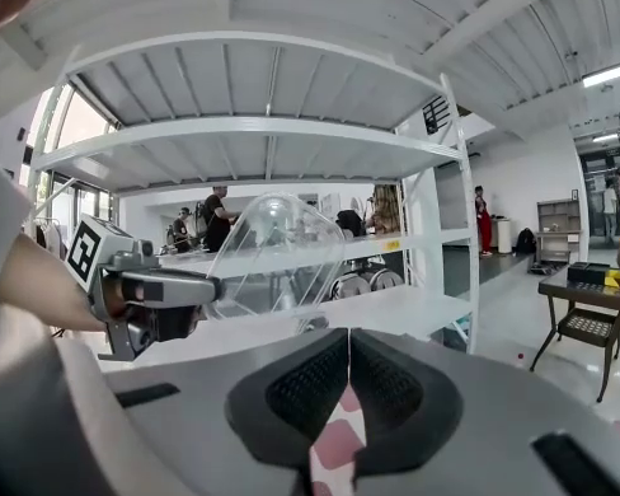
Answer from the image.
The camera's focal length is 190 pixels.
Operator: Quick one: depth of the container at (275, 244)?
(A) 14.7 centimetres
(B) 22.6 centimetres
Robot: (B) 22.6 centimetres
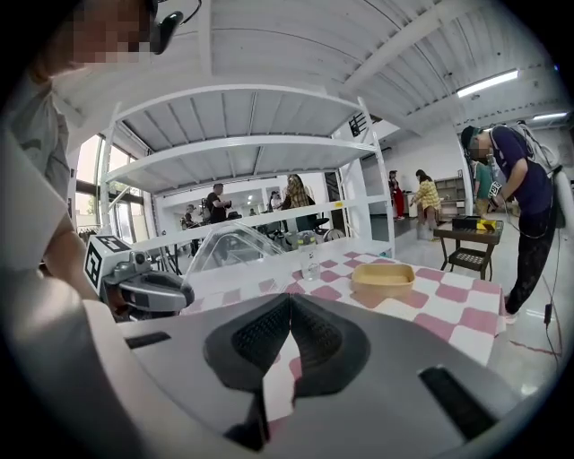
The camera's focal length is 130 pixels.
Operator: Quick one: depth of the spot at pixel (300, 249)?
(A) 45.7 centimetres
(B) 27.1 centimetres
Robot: (A) 45.7 centimetres
